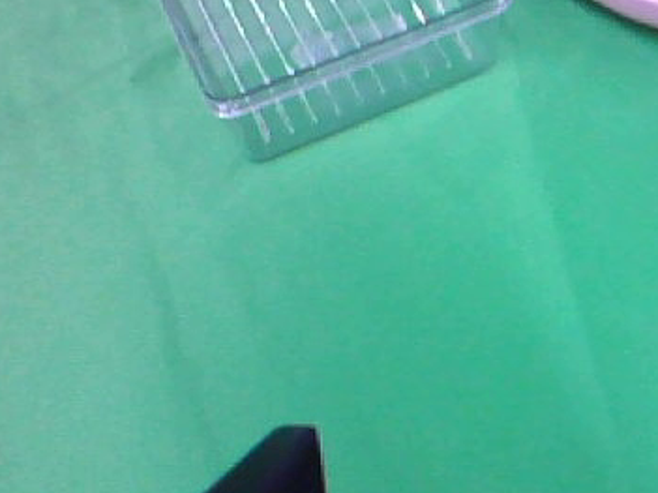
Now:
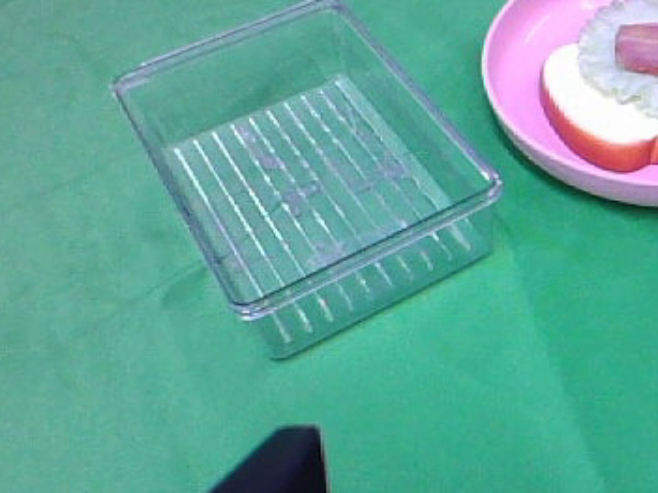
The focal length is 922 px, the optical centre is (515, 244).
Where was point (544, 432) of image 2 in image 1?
[532, 269]
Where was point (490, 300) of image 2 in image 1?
[488, 119]
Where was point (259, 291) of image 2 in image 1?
[239, 84]
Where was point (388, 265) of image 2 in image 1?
[383, 70]
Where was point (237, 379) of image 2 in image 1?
[212, 176]
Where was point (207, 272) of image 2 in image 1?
[180, 53]
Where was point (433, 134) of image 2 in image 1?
out of view
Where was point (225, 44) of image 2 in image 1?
out of view
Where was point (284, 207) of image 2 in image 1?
out of view
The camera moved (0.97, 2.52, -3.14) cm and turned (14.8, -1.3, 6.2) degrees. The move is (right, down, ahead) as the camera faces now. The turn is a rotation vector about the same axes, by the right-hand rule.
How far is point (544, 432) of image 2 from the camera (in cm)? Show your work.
Match in image 1: (532, 269)
Lens distortion: small
With the camera's turn undone = (532, 269) rotated by (-14.8, 1.3, -6.2) degrees = (570, 511)
Parallax in y = 511 - 432 = 79 px
Pixels from centre = 511 - 244 = 267 px
Depth = (focal length * move down - pixels from centre * move ahead) / parallax = (922 * 2.52 - 267 * (-3.14)) / 79 = (2323.44 - (-838.38)) / 79 = 3161.82 / 79 = 40.0 cm
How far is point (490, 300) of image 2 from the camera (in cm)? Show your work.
Match in image 1: (488, 119)
Lens distortion: small
With the camera's turn undone = (488, 119) rotated by (-14.8, 1.3, -6.2) degrees = (509, 361)
Parallax in y = 361 - 300 = 61 px
Pixels from centre = 361 - 244 = 117 px
Depth = (focal length * move down - pixels from centre * move ahead) / parallax = (922 * 2.52 - 117 * (-3.14)) / 61 = (2323.44 - (-367.38)) / 61 = 2690.82 / 61 = 44.1 cm
